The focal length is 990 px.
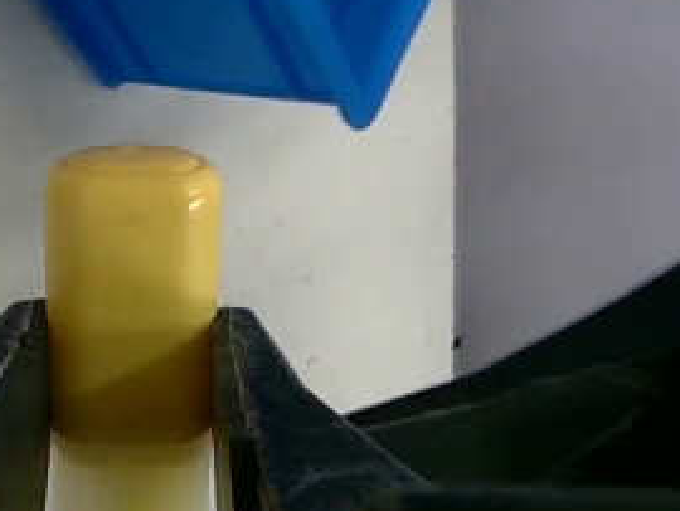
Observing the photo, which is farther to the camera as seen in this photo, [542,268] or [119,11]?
[542,268]

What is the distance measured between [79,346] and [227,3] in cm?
11.5

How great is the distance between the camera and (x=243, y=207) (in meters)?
0.362

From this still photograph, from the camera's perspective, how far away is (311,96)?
0.241m

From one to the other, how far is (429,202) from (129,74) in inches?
10.48

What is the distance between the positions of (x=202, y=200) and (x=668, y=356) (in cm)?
10.0

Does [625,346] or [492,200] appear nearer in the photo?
[625,346]

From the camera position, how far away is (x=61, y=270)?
0.420 ft

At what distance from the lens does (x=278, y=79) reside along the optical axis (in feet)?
0.792

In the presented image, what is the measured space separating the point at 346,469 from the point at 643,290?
0.126 metres

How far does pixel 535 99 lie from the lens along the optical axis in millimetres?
574

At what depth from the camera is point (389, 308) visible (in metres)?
0.493

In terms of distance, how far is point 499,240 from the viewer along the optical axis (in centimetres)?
62.2

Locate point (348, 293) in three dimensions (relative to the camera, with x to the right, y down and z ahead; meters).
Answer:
(0.003, 0.017, 0.449)

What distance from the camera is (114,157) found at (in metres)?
0.130

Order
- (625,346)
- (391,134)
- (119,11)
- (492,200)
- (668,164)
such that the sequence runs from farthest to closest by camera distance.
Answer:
(492,200) → (668,164) → (391,134) → (119,11) → (625,346)

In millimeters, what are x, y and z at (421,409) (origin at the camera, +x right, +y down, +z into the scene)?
(14, 28, 188)

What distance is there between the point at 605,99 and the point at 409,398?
40.5 cm

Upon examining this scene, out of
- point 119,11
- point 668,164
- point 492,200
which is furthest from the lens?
point 492,200

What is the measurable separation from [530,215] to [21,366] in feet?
1.688

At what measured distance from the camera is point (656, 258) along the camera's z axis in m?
0.583

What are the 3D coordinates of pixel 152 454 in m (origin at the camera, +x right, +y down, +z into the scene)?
(-0.027, 0.028, 0.139)
